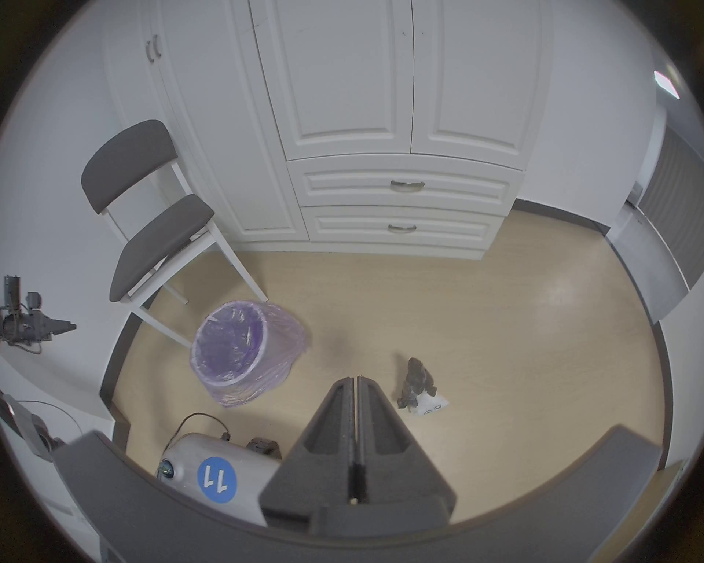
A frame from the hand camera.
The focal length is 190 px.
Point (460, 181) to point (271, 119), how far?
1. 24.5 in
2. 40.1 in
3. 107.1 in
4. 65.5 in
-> 1. 24.5 in
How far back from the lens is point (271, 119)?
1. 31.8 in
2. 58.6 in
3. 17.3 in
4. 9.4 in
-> 3. 17.3 in
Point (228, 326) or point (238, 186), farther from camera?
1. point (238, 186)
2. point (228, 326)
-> 1. point (238, 186)
